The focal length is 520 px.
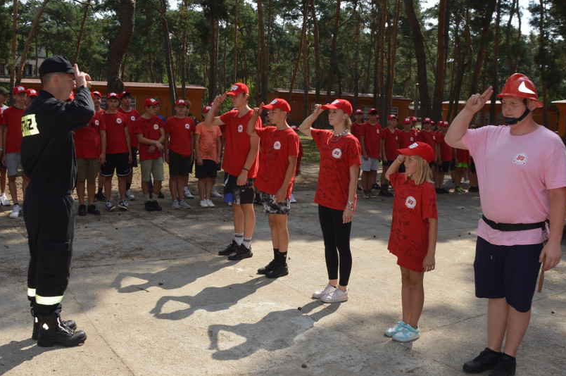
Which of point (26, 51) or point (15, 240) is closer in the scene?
point (15, 240)

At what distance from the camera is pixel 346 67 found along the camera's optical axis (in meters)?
56.1

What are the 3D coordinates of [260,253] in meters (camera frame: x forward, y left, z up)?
(7.10, 0.30, -0.90)

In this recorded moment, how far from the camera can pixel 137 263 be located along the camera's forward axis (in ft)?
20.8

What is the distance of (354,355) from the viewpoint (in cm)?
410

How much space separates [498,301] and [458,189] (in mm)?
11570

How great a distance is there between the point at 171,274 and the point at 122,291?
76 centimetres

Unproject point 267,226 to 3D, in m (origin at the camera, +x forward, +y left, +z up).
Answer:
(9.01, 0.28, -0.66)

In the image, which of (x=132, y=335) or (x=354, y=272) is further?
(x=354, y=272)

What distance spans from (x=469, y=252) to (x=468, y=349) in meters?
3.74

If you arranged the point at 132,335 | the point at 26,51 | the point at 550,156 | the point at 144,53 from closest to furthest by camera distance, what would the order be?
the point at 550,156 < the point at 132,335 < the point at 26,51 < the point at 144,53

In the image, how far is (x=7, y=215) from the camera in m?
8.55

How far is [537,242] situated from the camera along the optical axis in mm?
3607

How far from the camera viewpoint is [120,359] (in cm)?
386

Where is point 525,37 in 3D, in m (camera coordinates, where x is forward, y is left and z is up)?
(46.34, -21.71, 13.46)

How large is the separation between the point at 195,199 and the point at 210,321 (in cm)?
677

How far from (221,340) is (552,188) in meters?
2.75

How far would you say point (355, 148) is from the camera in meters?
5.17

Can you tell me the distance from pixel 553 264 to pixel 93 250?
5.44m

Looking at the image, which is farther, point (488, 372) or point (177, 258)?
point (177, 258)

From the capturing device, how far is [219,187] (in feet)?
43.4

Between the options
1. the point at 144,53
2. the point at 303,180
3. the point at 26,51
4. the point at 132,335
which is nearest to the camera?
the point at 132,335

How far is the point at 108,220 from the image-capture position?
8711 millimetres
